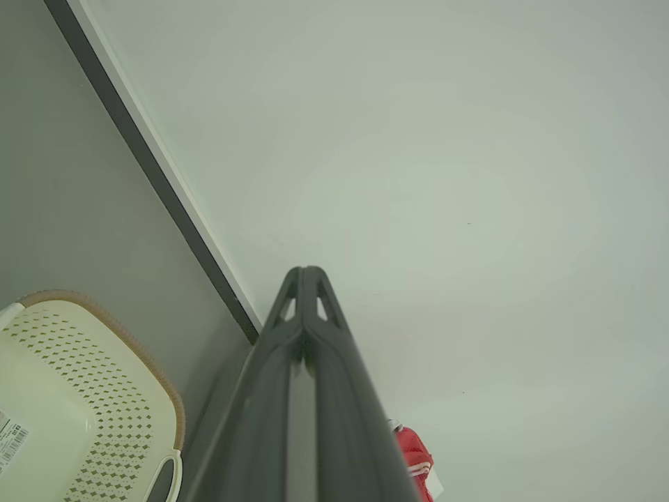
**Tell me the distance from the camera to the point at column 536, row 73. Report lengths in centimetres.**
43.1 cm

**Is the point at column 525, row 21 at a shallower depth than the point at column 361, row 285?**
Yes

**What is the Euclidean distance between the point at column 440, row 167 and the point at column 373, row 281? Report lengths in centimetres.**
21.4 cm

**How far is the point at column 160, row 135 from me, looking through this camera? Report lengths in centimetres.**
49.2 cm

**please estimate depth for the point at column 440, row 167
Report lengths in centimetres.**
48.1 cm

